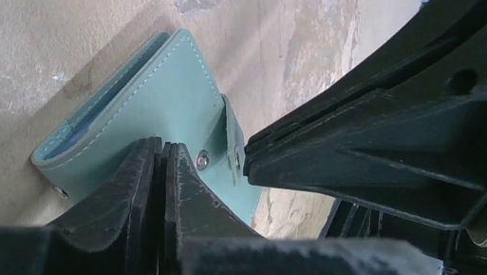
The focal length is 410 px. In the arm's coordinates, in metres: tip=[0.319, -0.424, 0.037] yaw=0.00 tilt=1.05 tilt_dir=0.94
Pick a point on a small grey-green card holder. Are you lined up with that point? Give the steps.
Small grey-green card holder: at (159, 100)
Spot straight below the gripper: (118, 137)
Gap right in the image ≈ 0.005 m
Gap up in the image ≈ 0.016 m
Image right, in the arm's axes = (cos(yaw), sin(yaw)) = (cos(0.00), sin(0.00)) = (1.000, 0.000)
Image up, in the arm's axes = (-sin(yaw), cos(yaw)) = (0.000, 1.000)
Move = gap right * image right + gap up * image up = 0.005 * (1.000, 0.000) + 0.016 * (0.000, 1.000) = (0.005, 0.016) m
Target = tip + move = (0.319, -0.424) + (0.005, 0.016) = (0.324, -0.408) m
Distance to move = sqrt(0.005^2 + 0.016^2) = 0.017 m
Lined up (within 0.02 m)? 0.017 < 0.02, so yes
